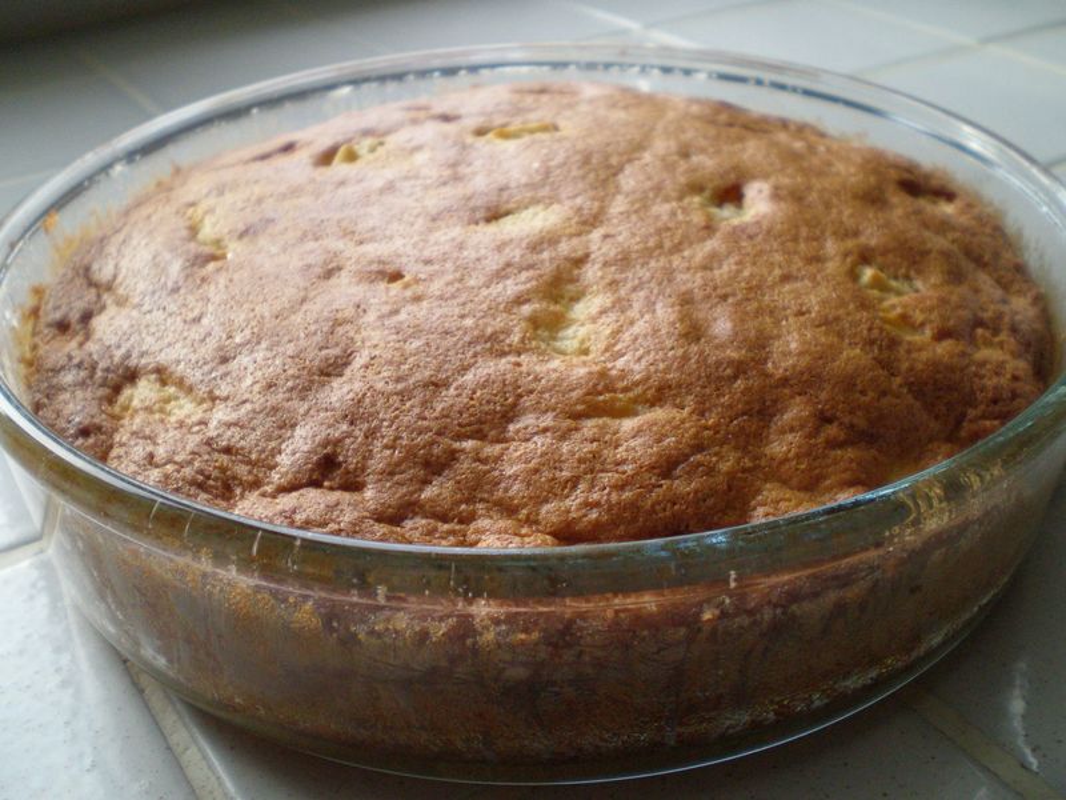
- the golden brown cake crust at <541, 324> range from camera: 38.0 cm.
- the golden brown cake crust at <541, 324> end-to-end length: 21.0 cm.
